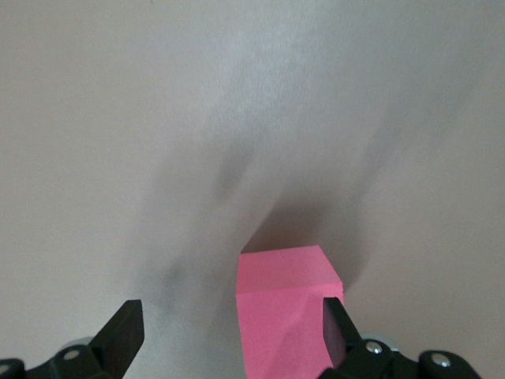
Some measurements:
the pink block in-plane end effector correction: 2.7 cm to the right / 0.4 cm up
